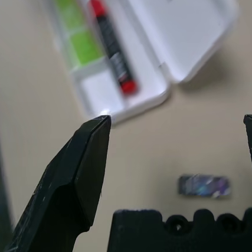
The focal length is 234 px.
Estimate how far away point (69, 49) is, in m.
0.248
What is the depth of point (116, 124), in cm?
22.6
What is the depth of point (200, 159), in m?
0.215
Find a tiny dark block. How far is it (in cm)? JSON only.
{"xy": [205, 185], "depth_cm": 20.3}
